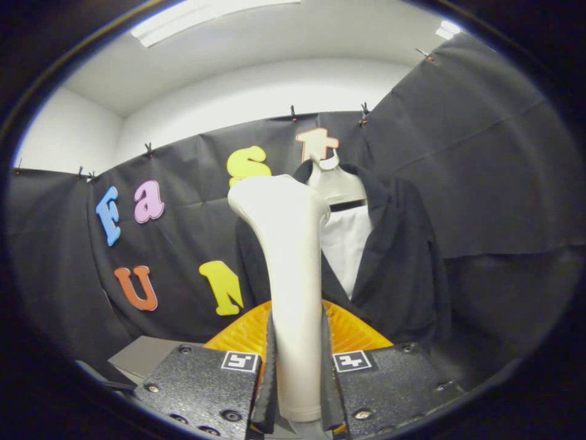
Question: Do you have the white shirt panel in sight? Return a boolean.
Answer: True

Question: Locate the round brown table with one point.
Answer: I don't see any round brown table in this image.

Question: Does this frame include the jacket? Return a boolean.
Answer: True

Question: For this image, determine the depth of the spot at pixel x=314, y=76.
Answer: 91.0 cm

